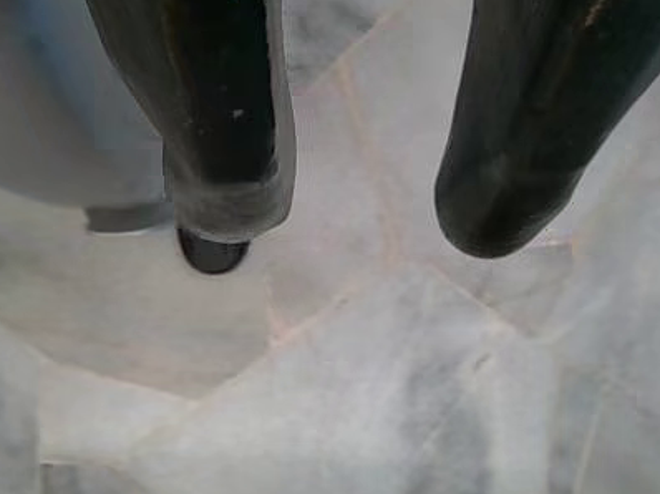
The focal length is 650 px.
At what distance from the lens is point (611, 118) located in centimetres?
6.6

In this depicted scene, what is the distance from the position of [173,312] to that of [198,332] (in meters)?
0.030

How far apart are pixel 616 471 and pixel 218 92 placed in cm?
69.2

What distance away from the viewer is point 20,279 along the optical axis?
1.969 ft

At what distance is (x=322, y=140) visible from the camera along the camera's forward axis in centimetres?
62.5

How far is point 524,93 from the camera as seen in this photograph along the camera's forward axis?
0.066 meters

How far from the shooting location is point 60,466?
60.0 centimetres

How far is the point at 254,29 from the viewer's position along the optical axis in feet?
0.186

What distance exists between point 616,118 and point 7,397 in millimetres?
643

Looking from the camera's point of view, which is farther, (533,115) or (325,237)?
(325,237)

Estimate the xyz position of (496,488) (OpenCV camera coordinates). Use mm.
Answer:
(160, 233, 633)

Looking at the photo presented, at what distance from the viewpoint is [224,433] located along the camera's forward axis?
61.3 cm

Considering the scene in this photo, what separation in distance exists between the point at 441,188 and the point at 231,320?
20.92 inches

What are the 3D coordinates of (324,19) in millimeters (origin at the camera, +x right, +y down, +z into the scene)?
(-6, -221, 628)

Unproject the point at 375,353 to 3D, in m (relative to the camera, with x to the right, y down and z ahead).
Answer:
(0.043, 0.103, 0.626)

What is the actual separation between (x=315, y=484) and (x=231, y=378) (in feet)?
0.422

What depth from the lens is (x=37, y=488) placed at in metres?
0.598

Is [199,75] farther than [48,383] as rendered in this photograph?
No

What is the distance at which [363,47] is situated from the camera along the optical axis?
24.80 inches

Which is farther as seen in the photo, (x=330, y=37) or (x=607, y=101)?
(x=330, y=37)

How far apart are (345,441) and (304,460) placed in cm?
4.3
